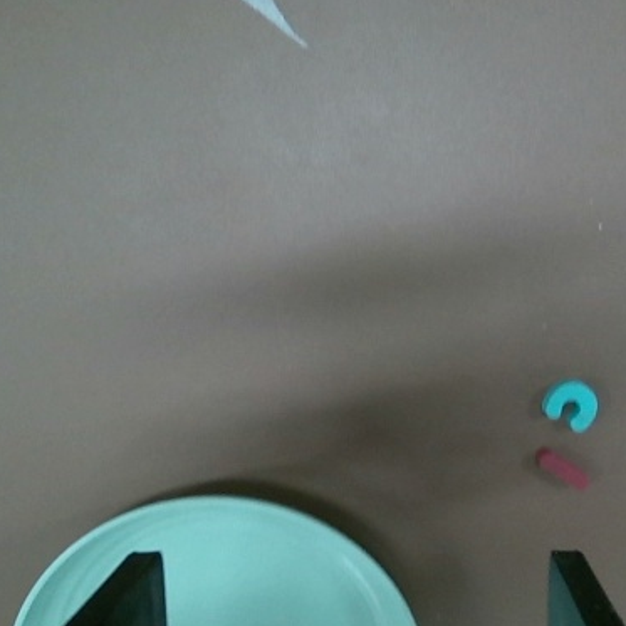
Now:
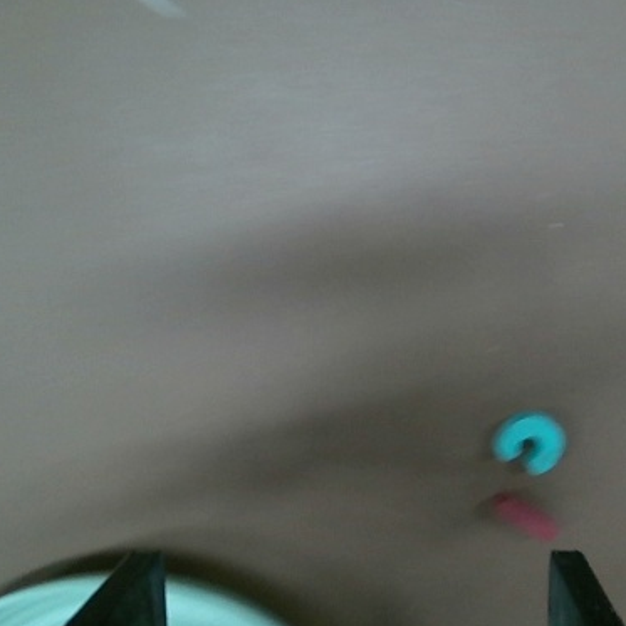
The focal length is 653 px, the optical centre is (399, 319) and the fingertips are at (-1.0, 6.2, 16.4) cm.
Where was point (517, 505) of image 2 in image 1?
[556, 459]
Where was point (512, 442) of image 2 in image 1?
[556, 404]
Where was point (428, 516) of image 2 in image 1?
[483, 464]
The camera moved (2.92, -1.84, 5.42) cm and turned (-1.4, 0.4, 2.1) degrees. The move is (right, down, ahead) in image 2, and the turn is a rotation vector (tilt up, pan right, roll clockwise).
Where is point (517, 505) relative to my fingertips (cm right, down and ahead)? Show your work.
Same point in image 1: (556, 459)
Lens distortion: small
With the camera's turn undone = (556, 459) rotated by (1.4, -0.4, -2.1) degrees = (555, 436)
Parallax in y = 436 - 505 = -69 px
Pixels from centre = 436 - 319 = 117 px
Depth = (focal length × move down - pixels from centre × move ahead) / parallax = (653 × (-1.84) - 117 × 5.42) / (-69) = (-1201.52 - 634.14) / (-69) = -1835.66 / (-69) = 26.6 cm
Right of the camera = (x - centre x) × depth / focal length = (517 - 399) × 26.6 / 653 = 4.8 cm
Down from the camera = (y - centre y) × depth / focal length = (505 - 319) × 26.6 / 653 = 7.6 cm
From the fingertips = (right, down, depth) - fingertips = (4.8, 7.6, 26.6) - (-1.0, 6.2, 16.4) = (5.8, 1.4, 10.2) cm
Between the fingers? no
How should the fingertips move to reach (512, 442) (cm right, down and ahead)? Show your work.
Same point in image 1: (556, 404)
Lens distortion: small
With the camera's turn undone = (556, 404) rotated by (1.4, -0.4, -2.1) degrees = (553, 382)
Parallax in y = 382 - 442 = -60 px
Pixels from centre = 382 - 319 = 63 px
Depth = (focal length × move down - pixels from centre × move ahead) / parallax = (653 × (-1.84) - 63 × 5.42) / (-60) = (-1201.52 - 341.46) / (-60) = -1542.98 / (-60) = 25.7 cm
Right of the camera = (x - centre x) × depth / focal length = (512 - 399) × 25.7 / 653 = 4.4 cm
Down from the camera = (y - centre y) × depth / focal length = (442 - 319) × 25.7 / 653 = 4.8 cm
From the fingertips = (right, down, depth) - fingertips = (4.4, 4.8, 25.7) - (-1.0, 6.2, 16.4) = (5.4, -1.4, 9.3) cm
Between the fingers? no
